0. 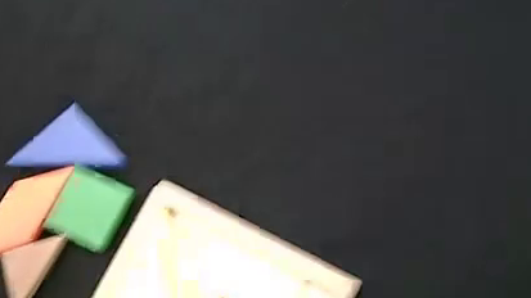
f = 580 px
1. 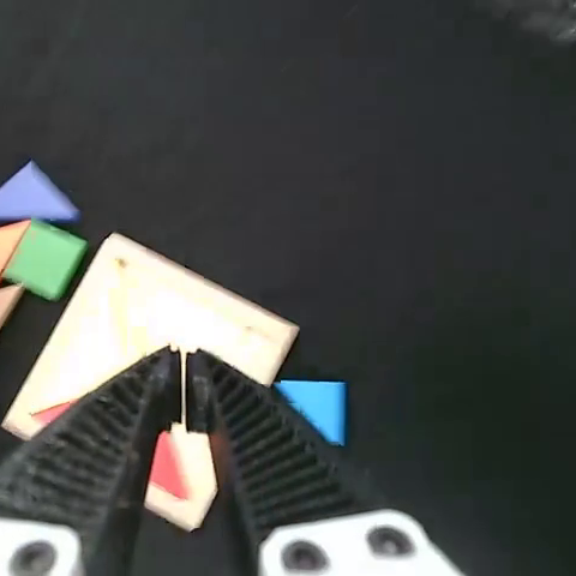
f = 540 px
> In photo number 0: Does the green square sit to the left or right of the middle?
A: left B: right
A
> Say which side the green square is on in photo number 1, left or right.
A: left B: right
A
